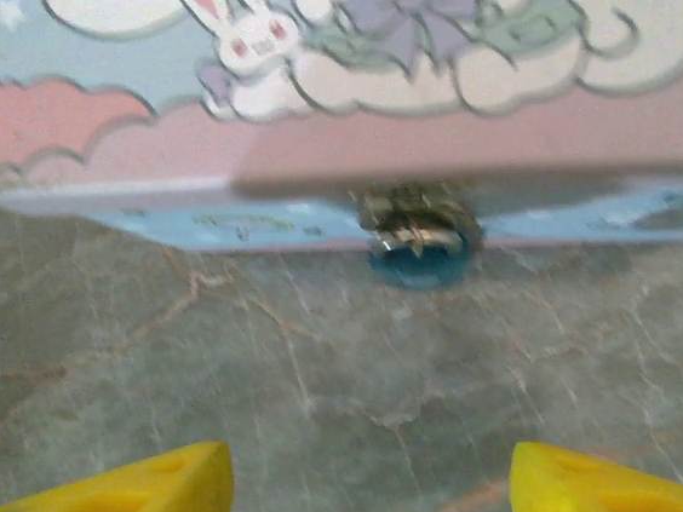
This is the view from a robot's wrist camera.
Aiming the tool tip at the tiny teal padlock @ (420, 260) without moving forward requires 1.1 centimeters right and 2.9 centimeters up.
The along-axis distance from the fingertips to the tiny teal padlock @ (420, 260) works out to 3.4 centimeters.
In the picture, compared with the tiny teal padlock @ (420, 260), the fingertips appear lower.
